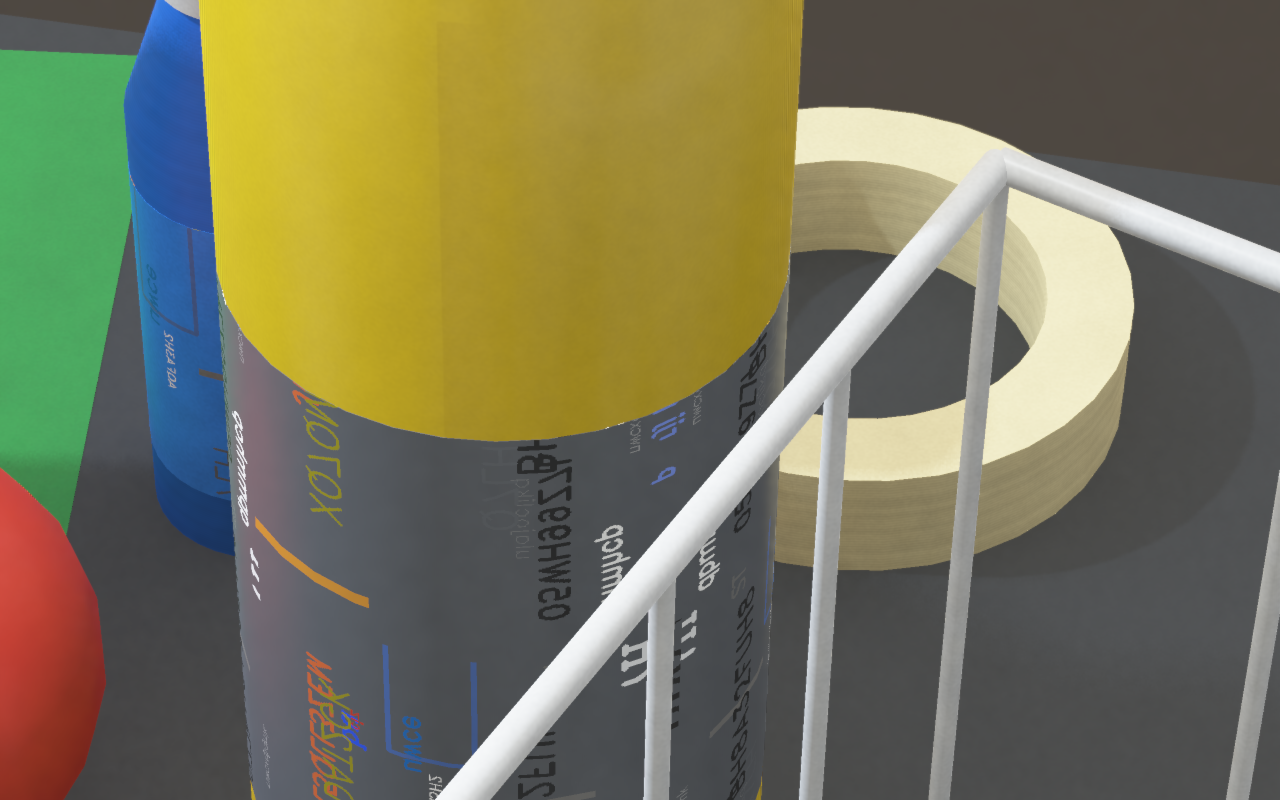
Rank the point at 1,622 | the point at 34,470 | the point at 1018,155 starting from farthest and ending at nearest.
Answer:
the point at 34,470 > the point at 1,622 > the point at 1018,155

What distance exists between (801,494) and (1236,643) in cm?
8.7

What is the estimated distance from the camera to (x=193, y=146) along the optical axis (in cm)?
77.3

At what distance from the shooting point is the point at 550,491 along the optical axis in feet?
2.13

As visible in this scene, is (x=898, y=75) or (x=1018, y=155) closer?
(x=1018, y=155)

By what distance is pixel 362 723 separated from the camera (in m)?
0.69

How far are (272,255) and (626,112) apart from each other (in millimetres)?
63

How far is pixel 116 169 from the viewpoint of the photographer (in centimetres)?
92.2

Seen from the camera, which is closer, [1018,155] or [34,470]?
[1018,155]

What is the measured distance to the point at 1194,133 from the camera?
2395mm

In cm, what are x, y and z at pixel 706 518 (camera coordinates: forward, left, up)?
(56.5, -0.9, -1.5)

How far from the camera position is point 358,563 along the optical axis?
2.186ft

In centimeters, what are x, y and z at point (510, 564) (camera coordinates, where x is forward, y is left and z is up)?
(65.9, 1.9, -2.5)

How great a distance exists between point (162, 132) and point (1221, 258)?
9.38 inches

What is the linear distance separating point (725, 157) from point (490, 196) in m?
0.04

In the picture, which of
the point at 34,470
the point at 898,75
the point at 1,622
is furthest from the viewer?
the point at 898,75

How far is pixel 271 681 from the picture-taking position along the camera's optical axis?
2.317 feet

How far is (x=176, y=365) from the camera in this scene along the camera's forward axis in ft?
2.66

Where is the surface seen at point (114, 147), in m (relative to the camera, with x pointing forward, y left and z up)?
(0.927, 0.111, 0.053)

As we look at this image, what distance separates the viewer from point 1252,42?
8.049ft

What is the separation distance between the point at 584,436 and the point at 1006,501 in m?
0.21

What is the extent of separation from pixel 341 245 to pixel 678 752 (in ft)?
0.40

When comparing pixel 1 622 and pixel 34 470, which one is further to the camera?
pixel 34 470
